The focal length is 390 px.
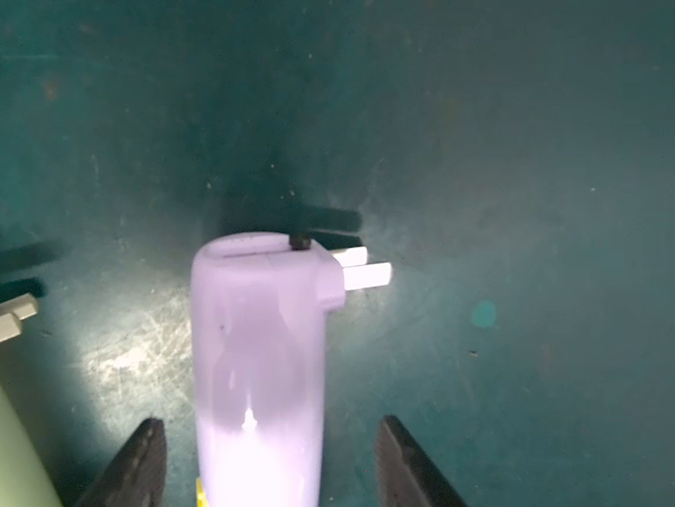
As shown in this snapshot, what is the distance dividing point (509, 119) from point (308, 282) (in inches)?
3.03

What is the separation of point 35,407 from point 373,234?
0.124m

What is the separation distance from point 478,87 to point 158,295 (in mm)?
111

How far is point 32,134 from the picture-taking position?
3.66 inches

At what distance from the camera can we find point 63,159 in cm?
9.7

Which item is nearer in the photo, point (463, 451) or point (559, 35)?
point (559, 35)

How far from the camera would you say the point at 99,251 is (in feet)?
0.353

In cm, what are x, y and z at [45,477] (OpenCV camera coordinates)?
(-9.3, 6.6, 11.4)

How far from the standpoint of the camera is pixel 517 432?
0.555 ft

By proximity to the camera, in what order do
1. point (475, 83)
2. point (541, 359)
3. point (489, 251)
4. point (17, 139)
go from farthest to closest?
point (541, 359) → point (489, 251) → point (475, 83) → point (17, 139)

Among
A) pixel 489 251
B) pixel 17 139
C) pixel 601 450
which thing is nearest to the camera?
pixel 17 139

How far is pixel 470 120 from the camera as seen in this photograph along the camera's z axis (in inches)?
4.81

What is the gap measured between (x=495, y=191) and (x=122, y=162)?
11.3 cm

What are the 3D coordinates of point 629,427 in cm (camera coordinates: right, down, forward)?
(10.8, 6.1, 18.0)

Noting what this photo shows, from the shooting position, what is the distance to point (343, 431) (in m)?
0.152

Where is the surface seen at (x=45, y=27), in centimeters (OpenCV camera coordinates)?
(-7.6, -5.5, 8.5)

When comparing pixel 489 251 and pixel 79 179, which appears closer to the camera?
pixel 79 179

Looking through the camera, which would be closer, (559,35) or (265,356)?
(265,356)

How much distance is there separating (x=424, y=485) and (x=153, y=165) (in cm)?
9.6

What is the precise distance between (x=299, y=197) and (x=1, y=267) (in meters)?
0.093

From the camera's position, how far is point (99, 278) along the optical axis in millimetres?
110

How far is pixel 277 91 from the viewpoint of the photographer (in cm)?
10.6

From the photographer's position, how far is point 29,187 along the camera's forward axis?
9.7 centimetres
